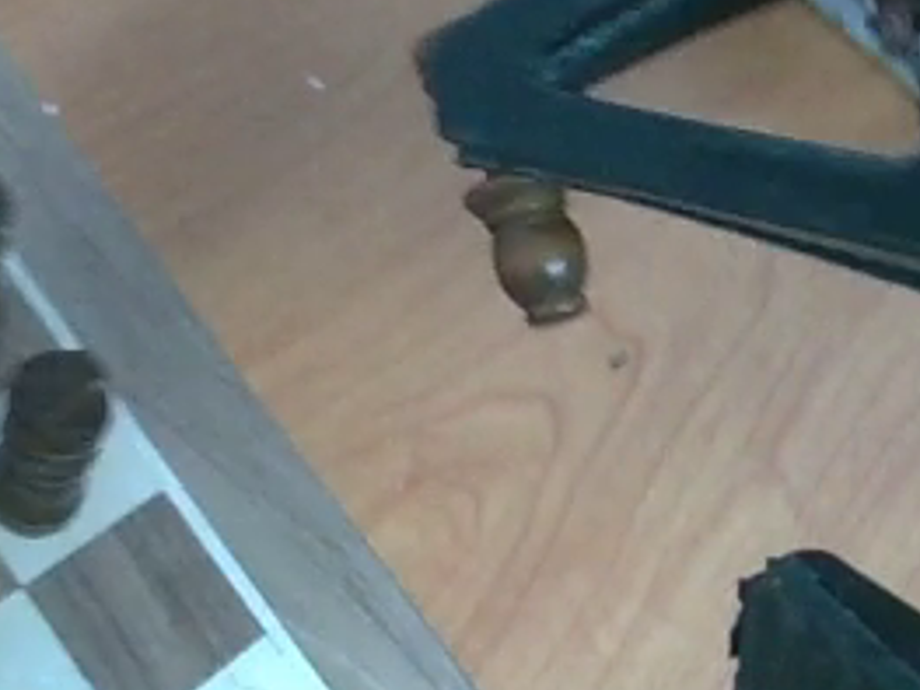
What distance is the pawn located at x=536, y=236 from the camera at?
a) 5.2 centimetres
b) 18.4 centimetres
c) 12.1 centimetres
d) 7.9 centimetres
b)
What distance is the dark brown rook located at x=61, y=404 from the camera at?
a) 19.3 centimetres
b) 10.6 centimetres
a)
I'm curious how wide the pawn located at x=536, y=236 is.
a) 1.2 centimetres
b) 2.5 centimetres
a)
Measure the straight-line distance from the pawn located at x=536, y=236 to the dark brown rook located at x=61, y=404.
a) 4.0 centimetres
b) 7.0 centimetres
b)
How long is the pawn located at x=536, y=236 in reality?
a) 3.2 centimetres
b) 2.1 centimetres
b)
